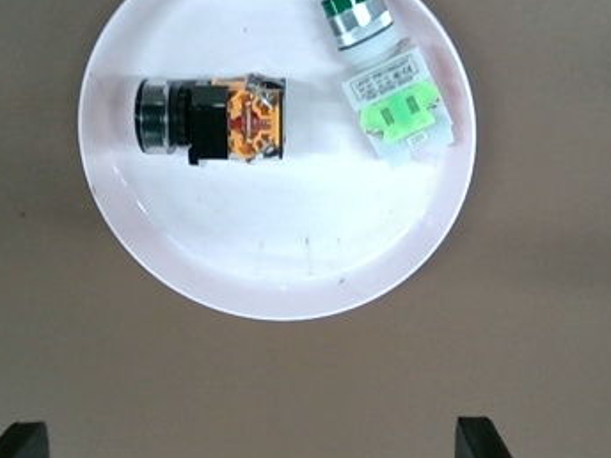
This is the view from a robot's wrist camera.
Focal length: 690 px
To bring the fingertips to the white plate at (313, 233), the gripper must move 17mm right, 15mm up and 191mm forward.
